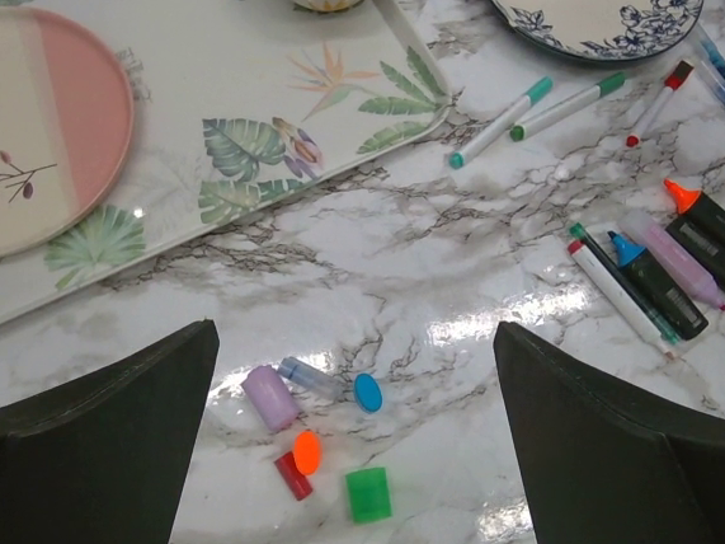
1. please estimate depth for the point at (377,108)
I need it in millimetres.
Depth: 412 millimetres.
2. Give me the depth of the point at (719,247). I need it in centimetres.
It's 38.0 centimetres away.
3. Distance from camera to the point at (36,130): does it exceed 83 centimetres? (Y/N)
N
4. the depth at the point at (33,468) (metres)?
Around 0.072 metres.
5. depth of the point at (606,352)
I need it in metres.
It's 0.365 metres away.
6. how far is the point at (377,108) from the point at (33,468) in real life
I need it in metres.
About 0.382 metres.
